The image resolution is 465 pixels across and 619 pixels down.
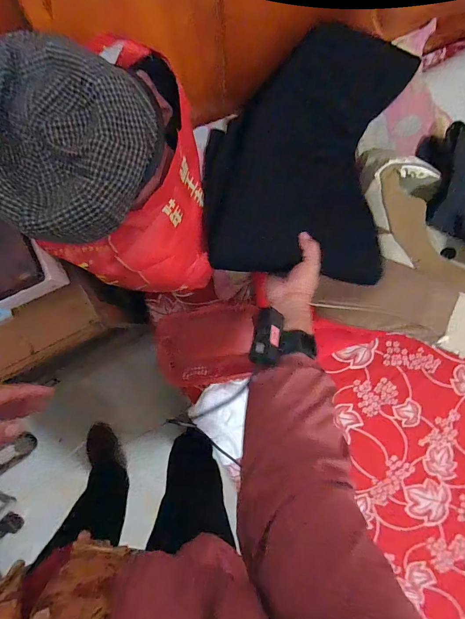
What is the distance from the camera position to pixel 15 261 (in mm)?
481

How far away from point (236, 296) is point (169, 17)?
0.475 metres

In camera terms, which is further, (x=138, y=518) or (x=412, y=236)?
(x=138, y=518)

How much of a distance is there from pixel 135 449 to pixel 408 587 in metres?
0.909

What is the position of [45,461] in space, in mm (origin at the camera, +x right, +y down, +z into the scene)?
(-718, 583, 1342)

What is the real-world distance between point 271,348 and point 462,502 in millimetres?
712

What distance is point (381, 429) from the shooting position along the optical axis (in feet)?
2.590

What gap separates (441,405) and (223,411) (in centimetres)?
50.3

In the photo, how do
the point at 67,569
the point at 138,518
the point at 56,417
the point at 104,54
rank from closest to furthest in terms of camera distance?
1. the point at 67,569
2. the point at 104,54
3. the point at 138,518
4. the point at 56,417

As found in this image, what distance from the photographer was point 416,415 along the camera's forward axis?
31.41 inches

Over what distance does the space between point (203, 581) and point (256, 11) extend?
71.2cm

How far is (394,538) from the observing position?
78.2 centimetres

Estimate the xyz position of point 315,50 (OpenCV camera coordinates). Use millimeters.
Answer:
(138, -432, 585)

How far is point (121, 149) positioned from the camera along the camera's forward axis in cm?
38.5

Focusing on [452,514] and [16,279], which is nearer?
[16,279]

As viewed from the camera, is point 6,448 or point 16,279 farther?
point 6,448

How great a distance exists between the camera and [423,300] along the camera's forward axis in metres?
0.620

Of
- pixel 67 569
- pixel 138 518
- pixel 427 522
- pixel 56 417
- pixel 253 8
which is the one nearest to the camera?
pixel 67 569

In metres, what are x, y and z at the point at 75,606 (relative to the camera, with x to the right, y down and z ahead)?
(-0.103, 0.194, 0.229)

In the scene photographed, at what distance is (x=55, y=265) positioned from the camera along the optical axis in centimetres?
52.6

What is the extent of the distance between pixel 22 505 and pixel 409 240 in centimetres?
151.3

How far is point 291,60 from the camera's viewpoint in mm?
586

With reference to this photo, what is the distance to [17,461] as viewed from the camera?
1.282 m
